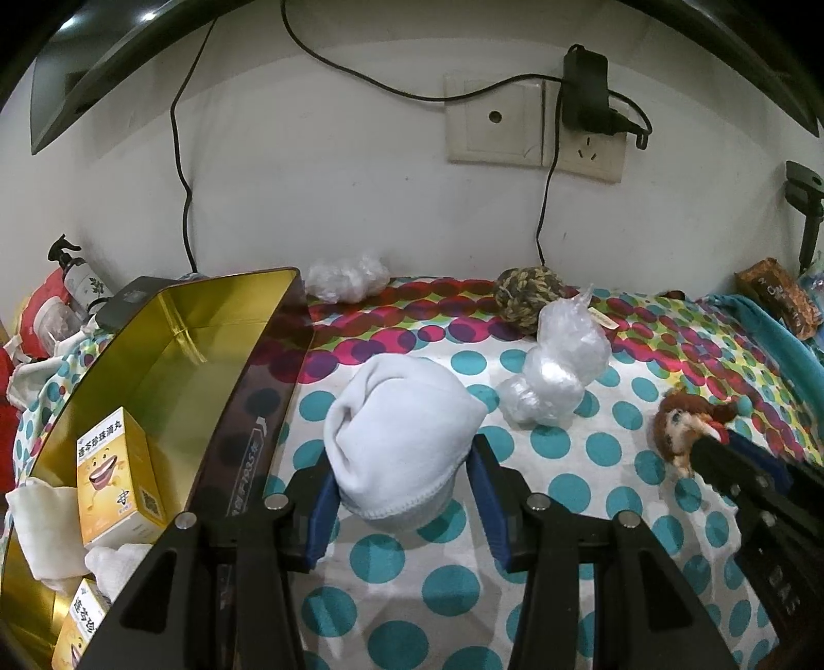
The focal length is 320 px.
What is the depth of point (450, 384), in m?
0.107
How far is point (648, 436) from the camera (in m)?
0.155
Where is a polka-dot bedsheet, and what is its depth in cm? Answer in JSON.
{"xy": [422, 599], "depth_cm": 10.6}
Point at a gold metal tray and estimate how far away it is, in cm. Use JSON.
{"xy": [175, 364], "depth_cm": 22.3}
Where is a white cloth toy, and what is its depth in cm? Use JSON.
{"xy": [399, 431], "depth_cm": 9.8}
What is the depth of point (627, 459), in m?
0.146
